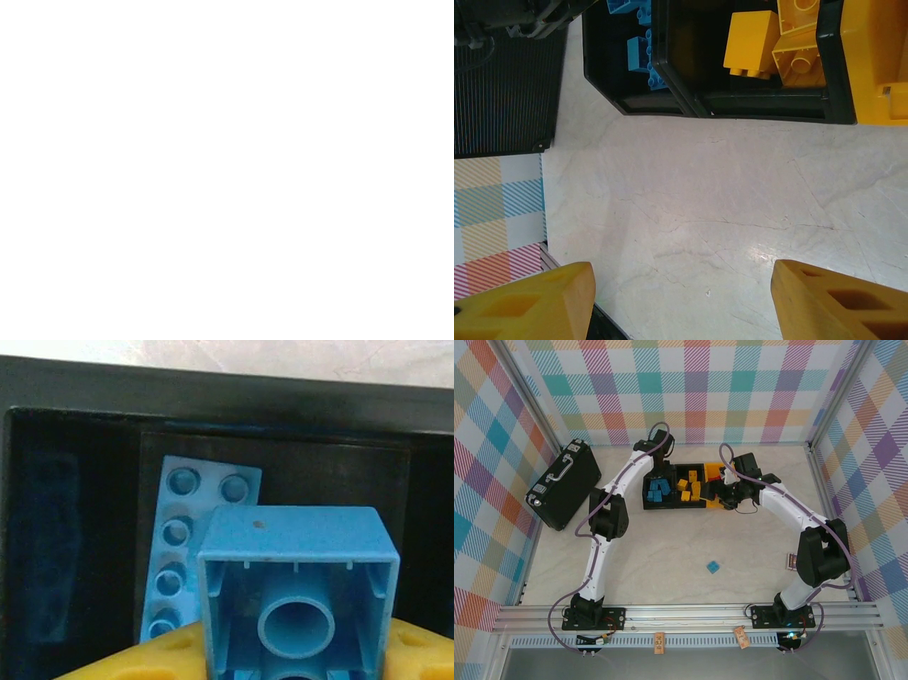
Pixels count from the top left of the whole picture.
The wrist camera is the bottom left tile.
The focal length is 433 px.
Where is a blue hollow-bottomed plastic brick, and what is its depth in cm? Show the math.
Location: (297, 579)
Edges: (203, 624), (389, 624)
Apparent span = 389 - 203 = 186 px
Physical span: about 3.0 cm
Depth = focal length * physical span / apparent span = 433 * 3.0 / 186 = 7.0 cm
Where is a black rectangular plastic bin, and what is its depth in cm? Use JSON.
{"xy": [275, 398], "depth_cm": 8.0}
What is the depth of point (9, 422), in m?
0.078
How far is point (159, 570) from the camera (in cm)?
13.6
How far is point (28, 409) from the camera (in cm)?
7.8
